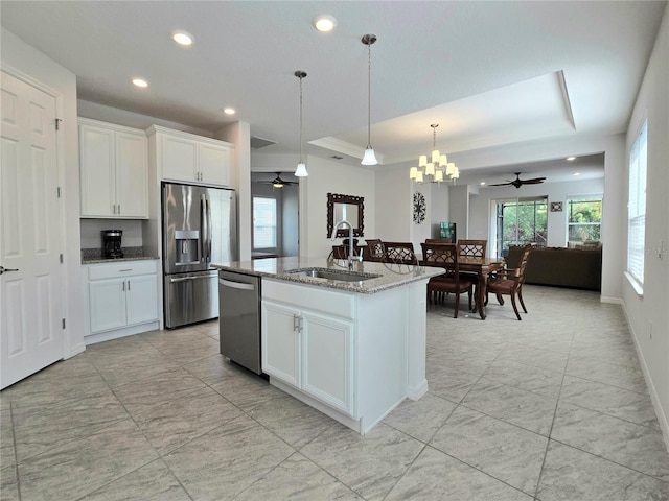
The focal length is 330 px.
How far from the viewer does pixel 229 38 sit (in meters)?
2.47

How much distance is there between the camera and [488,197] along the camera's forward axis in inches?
442

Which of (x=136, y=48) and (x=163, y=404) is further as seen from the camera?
(x=136, y=48)

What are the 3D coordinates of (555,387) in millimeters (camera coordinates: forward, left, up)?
(2383, -1581, -983)

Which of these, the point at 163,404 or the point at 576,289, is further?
the point at 576,289

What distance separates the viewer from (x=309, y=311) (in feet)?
6.65

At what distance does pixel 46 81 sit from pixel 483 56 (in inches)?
142

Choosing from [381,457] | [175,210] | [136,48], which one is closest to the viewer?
[381,457]

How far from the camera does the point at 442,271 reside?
7.59 ft

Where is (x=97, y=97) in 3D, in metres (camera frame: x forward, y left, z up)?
(3.60, 2.56, 1.65)

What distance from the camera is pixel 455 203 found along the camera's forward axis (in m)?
10.5

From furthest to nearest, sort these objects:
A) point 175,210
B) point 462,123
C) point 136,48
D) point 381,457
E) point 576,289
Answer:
point 576,289 > point 462,123 > point 175,210 > point 136,48 > point 381,457

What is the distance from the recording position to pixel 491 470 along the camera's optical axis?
156 cm

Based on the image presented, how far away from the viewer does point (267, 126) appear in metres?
4.54

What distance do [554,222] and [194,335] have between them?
1050 centimetres

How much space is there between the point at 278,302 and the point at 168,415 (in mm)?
949

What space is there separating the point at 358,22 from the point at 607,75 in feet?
8.15

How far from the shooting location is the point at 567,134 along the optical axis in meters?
4.93

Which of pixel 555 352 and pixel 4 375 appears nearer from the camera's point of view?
pixel 4 375

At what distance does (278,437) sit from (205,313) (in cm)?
262

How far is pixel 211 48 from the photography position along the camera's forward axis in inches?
103

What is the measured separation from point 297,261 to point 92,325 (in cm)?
221

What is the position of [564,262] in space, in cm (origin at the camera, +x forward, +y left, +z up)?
(630, -436, -23)
